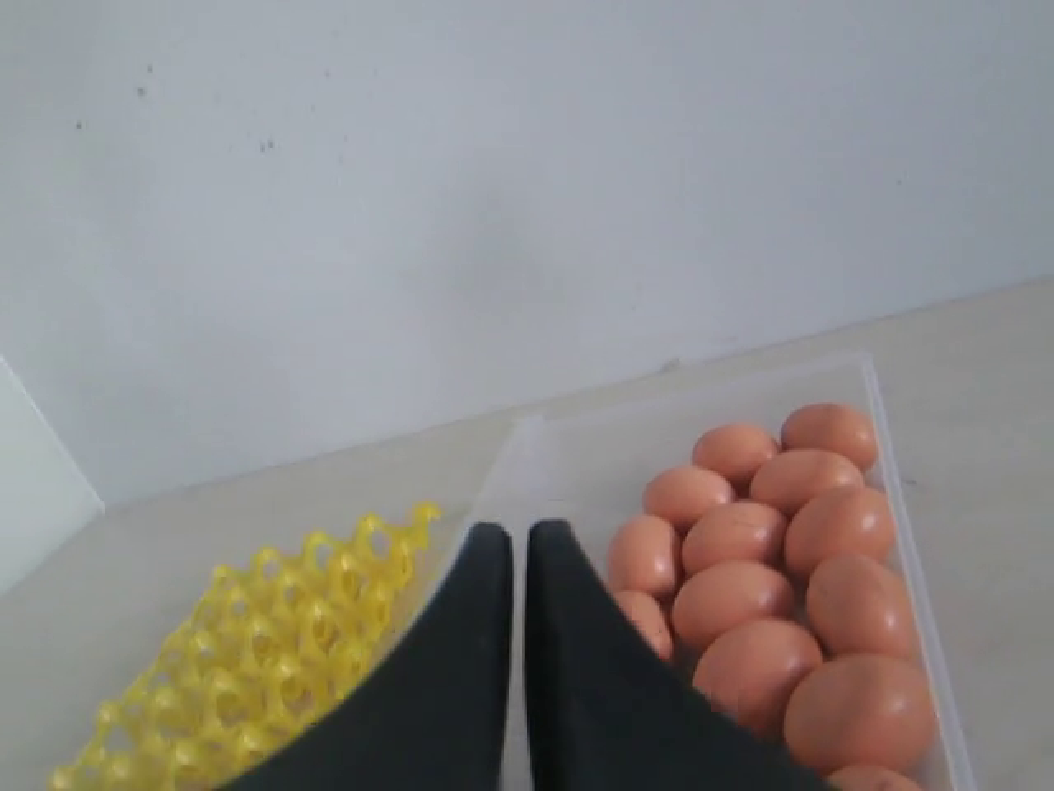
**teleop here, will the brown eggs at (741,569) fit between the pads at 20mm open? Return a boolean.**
False

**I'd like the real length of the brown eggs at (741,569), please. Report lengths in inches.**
Around 2.3in, longest side.

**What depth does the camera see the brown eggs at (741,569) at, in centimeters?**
About 39.6cm from the camera.

